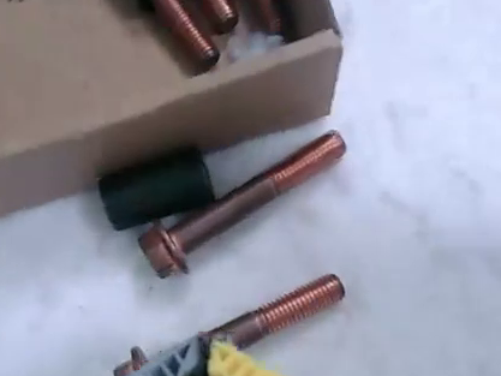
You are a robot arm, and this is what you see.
Q1. Hey, how wide's the loose sleeve (cm)? Just the number.
A1. 2.2

Q2. What's your best estimate of how long the loose sleeve is (cm)? Just the number.
A2. 4.2

